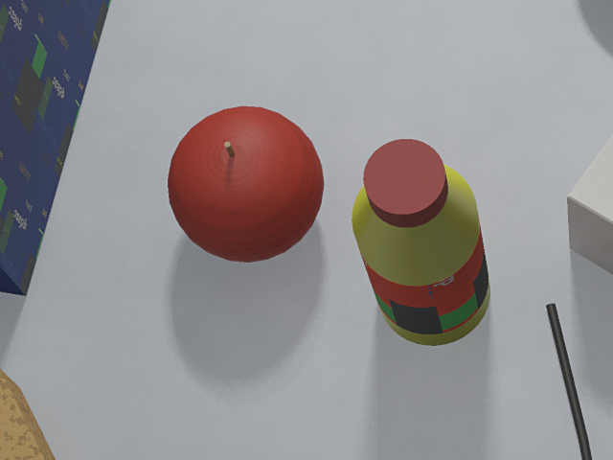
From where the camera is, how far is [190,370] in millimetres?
767

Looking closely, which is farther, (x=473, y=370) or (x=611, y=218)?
(x=473, y=370)

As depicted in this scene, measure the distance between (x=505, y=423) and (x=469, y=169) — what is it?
11.6 centimetres

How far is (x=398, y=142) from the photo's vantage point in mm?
656

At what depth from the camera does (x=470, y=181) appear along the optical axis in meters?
0.780

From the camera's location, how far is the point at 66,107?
2.642 ft

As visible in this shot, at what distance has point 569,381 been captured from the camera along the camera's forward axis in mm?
735

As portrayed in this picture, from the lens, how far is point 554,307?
29.48 inches

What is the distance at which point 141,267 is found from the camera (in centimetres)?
78.8

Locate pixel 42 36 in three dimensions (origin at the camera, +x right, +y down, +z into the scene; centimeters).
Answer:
(-11.3, -8.2, 76.6)

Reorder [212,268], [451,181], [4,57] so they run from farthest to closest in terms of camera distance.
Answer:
1. [212,268]
2. [4,57]
3. [451,181]

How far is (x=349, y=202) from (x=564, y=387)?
0.411 ft

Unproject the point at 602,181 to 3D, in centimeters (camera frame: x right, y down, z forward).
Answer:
(11.7, -1.9, 70.8)

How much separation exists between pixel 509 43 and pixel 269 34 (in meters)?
0.110

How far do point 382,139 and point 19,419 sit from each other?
0.657 feet

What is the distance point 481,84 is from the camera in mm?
796

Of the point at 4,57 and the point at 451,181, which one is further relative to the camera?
the point at 4,57
